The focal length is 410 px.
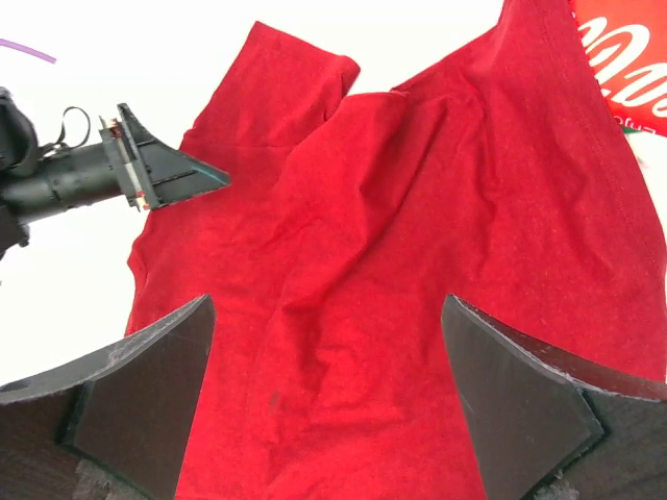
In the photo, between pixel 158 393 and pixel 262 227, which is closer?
pixel 158 393

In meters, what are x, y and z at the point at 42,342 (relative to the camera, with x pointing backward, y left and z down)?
(-0.584, 0.419, 0.132)

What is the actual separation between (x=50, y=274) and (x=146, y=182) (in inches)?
13.44

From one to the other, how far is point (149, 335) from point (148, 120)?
1.881ft

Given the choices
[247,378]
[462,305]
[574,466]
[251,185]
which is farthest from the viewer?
[251,185]

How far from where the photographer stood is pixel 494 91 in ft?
1.243

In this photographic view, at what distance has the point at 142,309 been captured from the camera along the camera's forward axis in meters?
0.534

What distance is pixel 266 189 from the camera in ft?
1.643

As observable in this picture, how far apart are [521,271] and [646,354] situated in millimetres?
119

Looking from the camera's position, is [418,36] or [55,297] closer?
[418,36]

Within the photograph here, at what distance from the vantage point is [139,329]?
1.741 ft

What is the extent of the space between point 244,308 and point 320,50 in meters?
0.334

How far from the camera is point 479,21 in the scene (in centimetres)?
45.0

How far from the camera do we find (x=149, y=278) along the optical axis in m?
0.539

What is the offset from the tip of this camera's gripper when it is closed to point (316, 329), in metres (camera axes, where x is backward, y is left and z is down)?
(-0.295, 0.015, 0.065)

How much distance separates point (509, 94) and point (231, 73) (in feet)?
1.196

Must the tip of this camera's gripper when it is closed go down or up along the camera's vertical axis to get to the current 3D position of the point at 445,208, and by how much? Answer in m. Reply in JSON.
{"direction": "up", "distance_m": 0.065}

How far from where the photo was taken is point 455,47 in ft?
1.486

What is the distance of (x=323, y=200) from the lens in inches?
18.34

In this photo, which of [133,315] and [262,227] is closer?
[262,227]

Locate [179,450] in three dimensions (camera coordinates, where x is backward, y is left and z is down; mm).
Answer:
(-117, 44, 58)

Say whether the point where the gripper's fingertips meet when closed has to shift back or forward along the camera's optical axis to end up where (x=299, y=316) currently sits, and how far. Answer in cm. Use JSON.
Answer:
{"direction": "forward", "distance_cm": 28.6}

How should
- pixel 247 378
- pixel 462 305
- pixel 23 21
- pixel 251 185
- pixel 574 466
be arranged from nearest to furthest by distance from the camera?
1. pixel 574 466
2. pixel 462 305
3. pixel 247 378
4. pixel 251 185
5. pixel 23 21

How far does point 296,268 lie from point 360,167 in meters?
0.130

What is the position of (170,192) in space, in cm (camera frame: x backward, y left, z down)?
(-40.5, 16.1, -5.9)

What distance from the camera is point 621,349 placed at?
349 mm

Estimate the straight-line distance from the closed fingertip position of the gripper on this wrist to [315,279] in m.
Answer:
0.287
